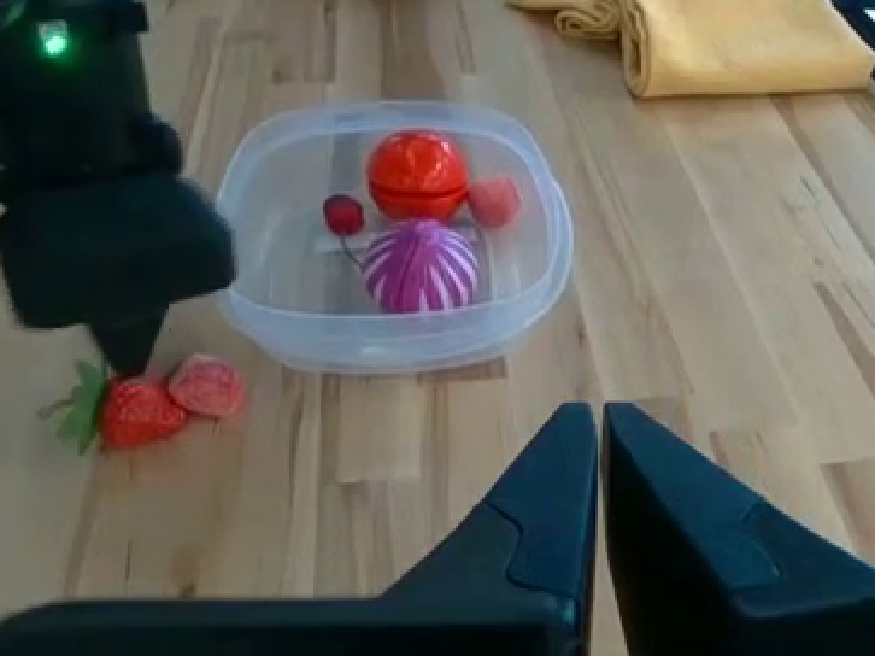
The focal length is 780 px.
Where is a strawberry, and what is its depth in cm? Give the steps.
Position in the image: (208, 382)
Opposite edges: (177, 370), (239, 402)
Size in the image = √((239 - 177)² + (402 - 370)²) = 70 px
Physical size ≈ 3.1 cm
Distance from the camera = focal length × physical size / size in the image = 780 × 3.1 / 70 = 34.5 cm
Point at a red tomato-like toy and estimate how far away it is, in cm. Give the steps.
Position in the image: (415, 170)
Opposite edges: (367, 176), (466, 176)
Size in the image = 466 - 367 = 99 px
Physical size ≈ 5.4 cm
Distance from the camera = focal length × physical size / size in the image = 780 × 5.4 / 99 = 42.5 cm
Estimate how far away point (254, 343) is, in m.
0.383
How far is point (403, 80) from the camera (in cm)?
55.9
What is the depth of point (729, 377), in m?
0.390
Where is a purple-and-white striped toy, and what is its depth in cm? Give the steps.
Position in the image: (423, 261)
Opposite edges: (364, 270), (475, 261)
Size in the image = √((475 - 364)² + (270 - 261)²) = 111 px
Physical size ≈ 5.5 cm
Distance from the camera = focal length × physical size / size in the image = 780 × 5.5 / 111 = 38.6 cm
